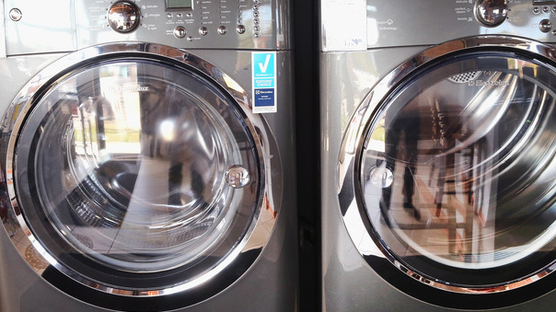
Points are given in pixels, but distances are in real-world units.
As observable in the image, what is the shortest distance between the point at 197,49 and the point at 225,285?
1.74 feet

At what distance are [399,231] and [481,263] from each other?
21cm

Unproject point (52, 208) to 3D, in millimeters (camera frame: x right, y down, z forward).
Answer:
(-492, 114, 1527)

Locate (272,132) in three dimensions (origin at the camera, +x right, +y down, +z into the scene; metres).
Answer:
(-0.01, -0.05, 1.47)

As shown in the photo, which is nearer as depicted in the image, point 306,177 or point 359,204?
point 359,204

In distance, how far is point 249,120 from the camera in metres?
1.44

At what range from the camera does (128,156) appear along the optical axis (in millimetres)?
1521

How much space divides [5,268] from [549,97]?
49.4 inches

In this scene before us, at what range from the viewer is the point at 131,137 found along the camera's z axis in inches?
59.0

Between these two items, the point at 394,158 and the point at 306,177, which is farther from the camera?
the point at 306,177

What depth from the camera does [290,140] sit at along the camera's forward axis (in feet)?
4.91

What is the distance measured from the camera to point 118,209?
5.14ft

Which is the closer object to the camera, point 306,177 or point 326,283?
point 326,283

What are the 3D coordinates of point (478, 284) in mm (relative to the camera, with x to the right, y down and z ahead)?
(450, 290, 1537)

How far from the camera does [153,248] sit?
155 cm

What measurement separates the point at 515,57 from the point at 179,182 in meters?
0.77

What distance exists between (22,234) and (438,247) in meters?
0.91

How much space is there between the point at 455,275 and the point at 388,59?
51cm

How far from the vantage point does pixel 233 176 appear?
4.85 ft

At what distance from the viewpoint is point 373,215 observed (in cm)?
149

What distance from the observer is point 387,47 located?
55.4 inches
